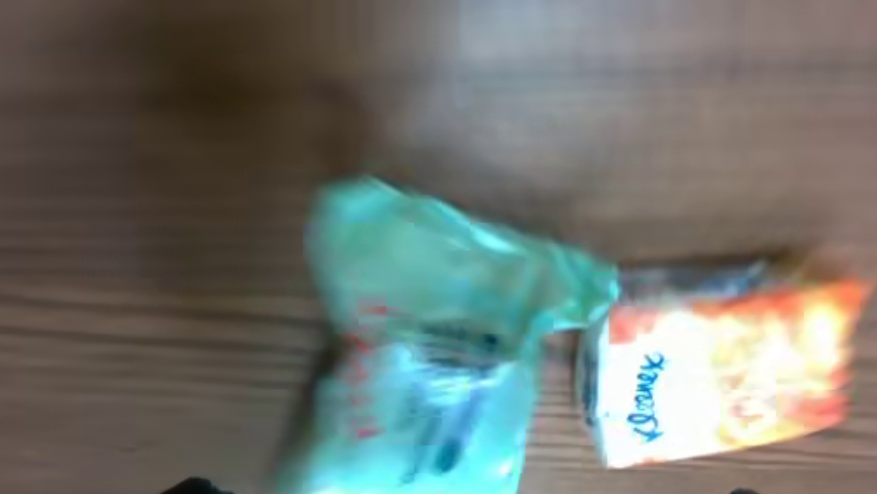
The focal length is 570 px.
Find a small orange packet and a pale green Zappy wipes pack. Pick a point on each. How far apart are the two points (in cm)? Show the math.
Small orange packet: at (716, 353), depth ≈ 16.5 cm
Pale green Zappy wipes pack: at (448, 289), depth ≈ 14.3 cm
Offset in the image plane ≈ 8.0 cm
Depth offset = 16.5 − 14.3 = 2.2 cm
Distance = √(offset in the image plane² + depth offset²) = √(8.0² + 2.2²) = 8.3 cm
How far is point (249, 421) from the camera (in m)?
0.187
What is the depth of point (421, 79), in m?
0.149
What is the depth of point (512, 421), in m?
0.159
